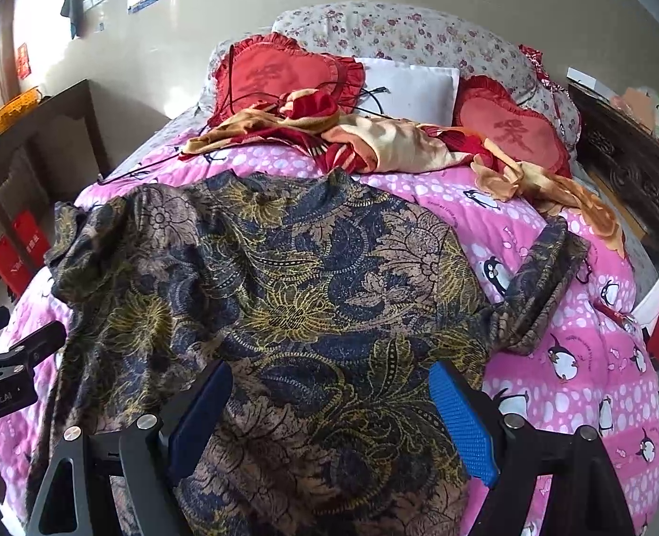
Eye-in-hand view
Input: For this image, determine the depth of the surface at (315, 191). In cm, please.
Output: 29.6
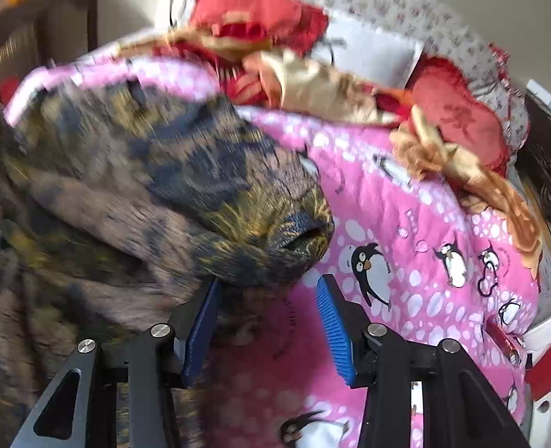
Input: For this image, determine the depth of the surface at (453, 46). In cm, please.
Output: 50.1
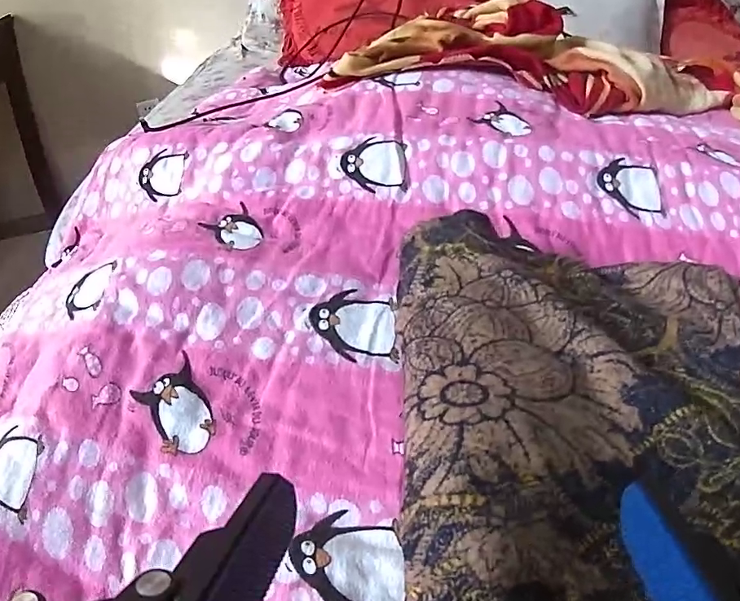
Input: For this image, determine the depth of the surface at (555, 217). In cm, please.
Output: 31.8
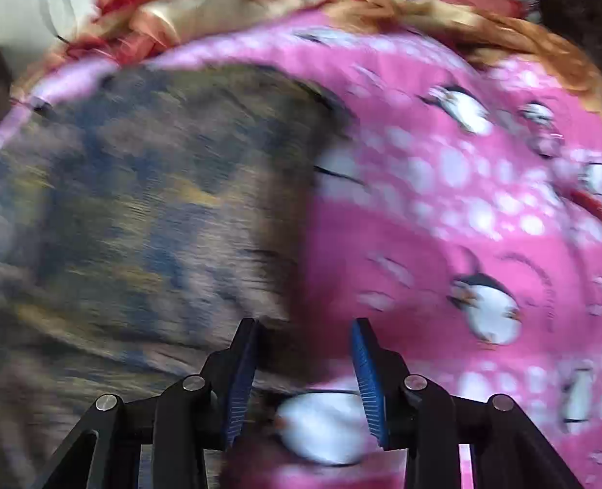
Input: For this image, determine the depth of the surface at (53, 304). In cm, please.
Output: 13.4
